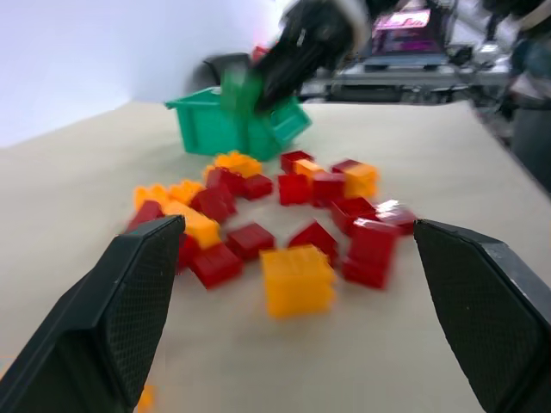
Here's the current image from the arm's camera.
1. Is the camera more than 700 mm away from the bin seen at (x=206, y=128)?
no
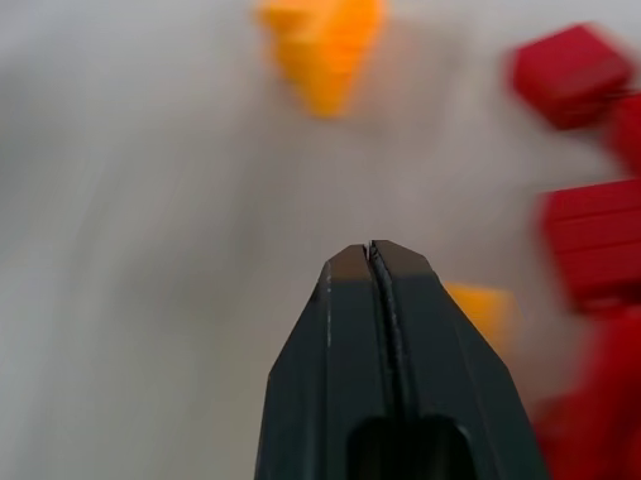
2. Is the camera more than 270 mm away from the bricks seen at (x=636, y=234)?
no
